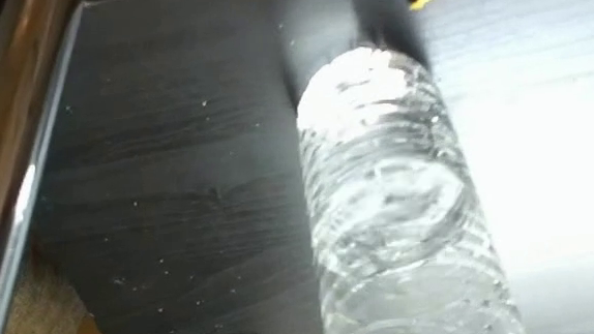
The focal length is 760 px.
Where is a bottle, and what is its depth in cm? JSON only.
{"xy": [420, 317], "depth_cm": 22.6}
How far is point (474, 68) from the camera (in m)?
0.331
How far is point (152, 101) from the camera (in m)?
0.330
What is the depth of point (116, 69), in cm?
31.7
